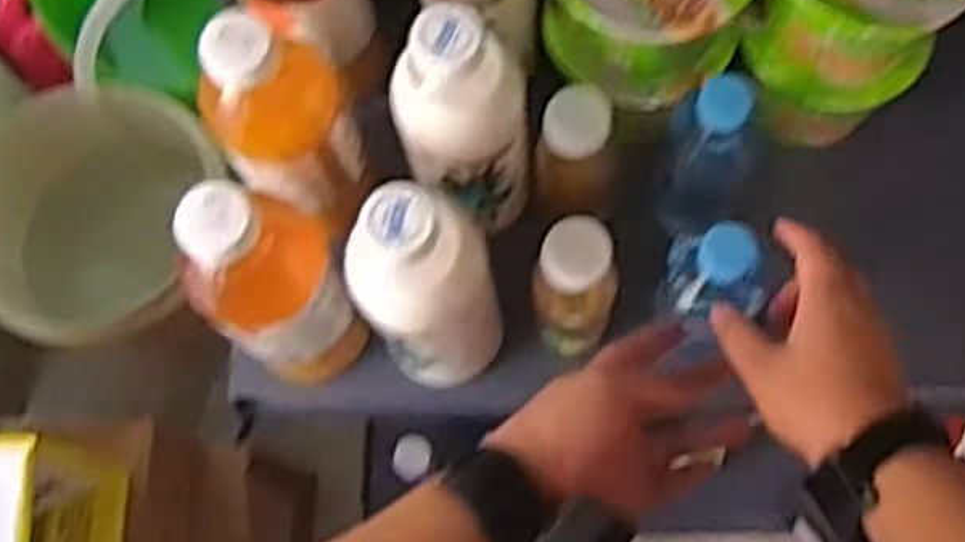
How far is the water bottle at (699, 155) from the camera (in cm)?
79.2
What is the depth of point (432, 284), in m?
0.664
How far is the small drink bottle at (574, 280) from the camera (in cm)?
75.2
